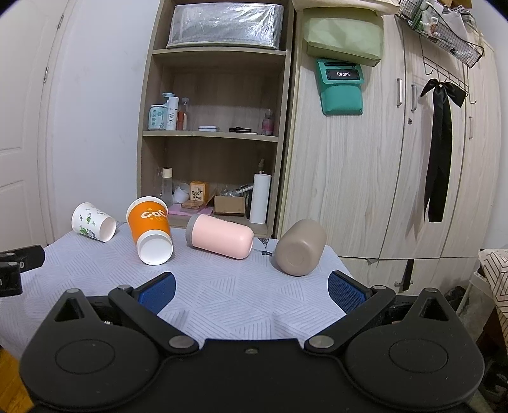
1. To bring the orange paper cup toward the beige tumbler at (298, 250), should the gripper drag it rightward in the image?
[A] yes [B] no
[A]
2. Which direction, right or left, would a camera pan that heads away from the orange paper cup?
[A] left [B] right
[B]
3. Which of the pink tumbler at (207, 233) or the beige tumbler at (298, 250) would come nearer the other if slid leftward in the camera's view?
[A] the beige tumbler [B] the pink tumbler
[A]
